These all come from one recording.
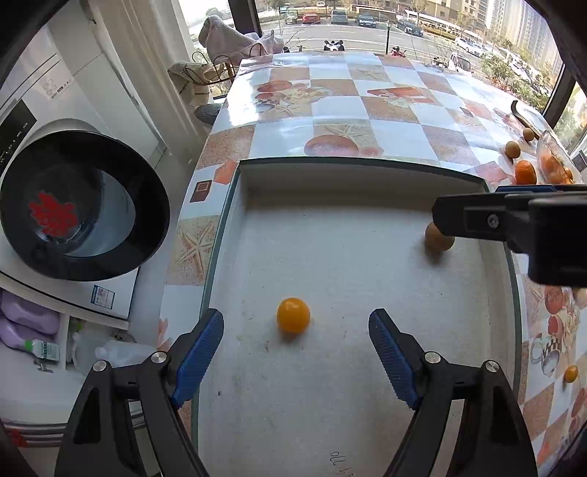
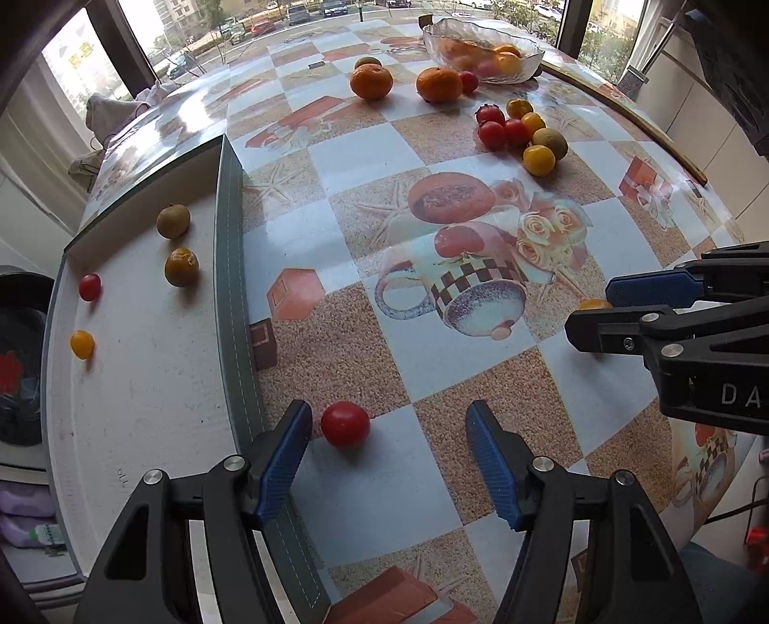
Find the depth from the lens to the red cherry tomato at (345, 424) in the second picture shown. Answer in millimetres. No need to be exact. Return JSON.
{"result_mm": 109}
